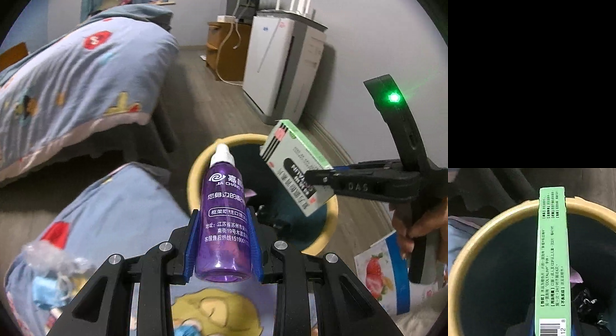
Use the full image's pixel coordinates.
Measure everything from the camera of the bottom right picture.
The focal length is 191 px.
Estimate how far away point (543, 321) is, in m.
0.094
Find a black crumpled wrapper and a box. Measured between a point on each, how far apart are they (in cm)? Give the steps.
Black crumpled wrapper: at (587, 300), depth: about 39.4 cm
Box: at (553, 260), depth: about 10.8 cm
Difference across the image: about 10.7 cm
Depth difference = 39.4 - 10.8 = 28.6 cm
Straight-line distance = sqrt(difference across the image^2 + depth difference^2) = sqrt(10.7^2 + 28.6^2) = 30.5 cm
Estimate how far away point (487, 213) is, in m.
0.502
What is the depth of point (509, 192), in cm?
46.6
